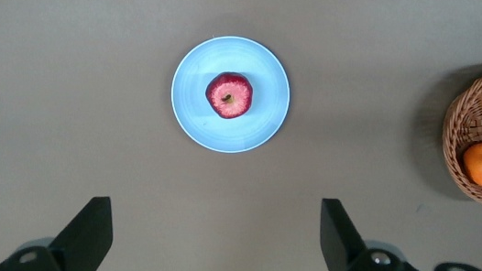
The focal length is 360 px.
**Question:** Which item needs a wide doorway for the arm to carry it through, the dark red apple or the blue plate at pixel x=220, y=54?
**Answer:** the blue plate

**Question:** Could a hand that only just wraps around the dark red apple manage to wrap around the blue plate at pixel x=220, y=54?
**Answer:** no

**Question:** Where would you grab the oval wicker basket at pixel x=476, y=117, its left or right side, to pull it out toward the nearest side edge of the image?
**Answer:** right

